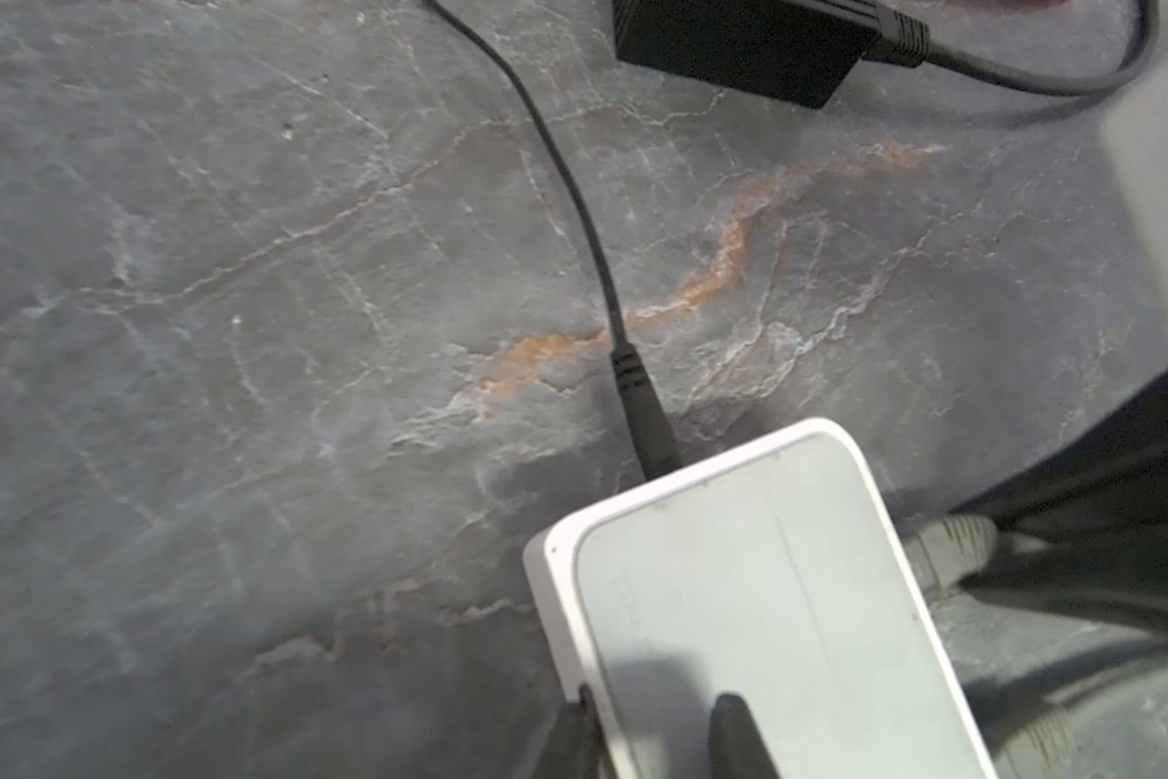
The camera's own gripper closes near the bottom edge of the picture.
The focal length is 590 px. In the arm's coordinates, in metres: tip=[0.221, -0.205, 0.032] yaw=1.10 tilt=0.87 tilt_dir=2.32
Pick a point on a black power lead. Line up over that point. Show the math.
Black power lead: at (647, 418)
Where the gripper would land: (638, 743)
Gap right in the image ≈ 0.006 m
Gap up in the image ≈ 0.055 m
Image right, in the arm's axes = (cos(yaw), sin(yaw)) = (cos(1.10), sin(1.10)) = (0.454, 0.891)
Image up, in the arm's axes = (-sin(yaw), cos(yaw)) = (-0.891, 0.454)
Move = gap right × image right + gap up × image up = 0.006 × (0.454, 0.891) + 0.055 × (-0.891, 0.454) = (-0.046, 0.030) m
Goal = tip + move = (0.221, -0.205) + (-0.046, 0.030) = (0.175, -0.175) m
Distance to move = √((-0.046)² + 0.030²) = 0.055 m
Lined up before moving (within 0.02 m)? 0.055 ≥ 0.02, so no
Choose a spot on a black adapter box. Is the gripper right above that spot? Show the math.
Black adapter box: at (746, 5)
Where the gripper would land: (638, 743)
Gap right in the image ≈ 0.028 m
Gap up in the image ≈ 0.153 m
Image right, in the arm's axes = (cos(yaw), sin(yaw)) = (cos(1.10), sin(1.10)) = (0.454, 0.891)
Image up, in the arm's axes = (-sin(yaw), cos(yaw)) = (-0.891, 0.454)
Move = gap right × image right + gap up × image up = 0.028 × (0.454, 0.891) + 0.153 × (-0.891, 0.454) = (-0.124, 0.094) m
Goal = tip + move = (0.221, -0.205) + (-0.124, 0.094) = (0.097, -0.111) m
Distance to move = √((-0.124)² + 0.094²) = 0.156 m
Lined up (within 0.02 m)? 0.156 ≥ 0.02, so no
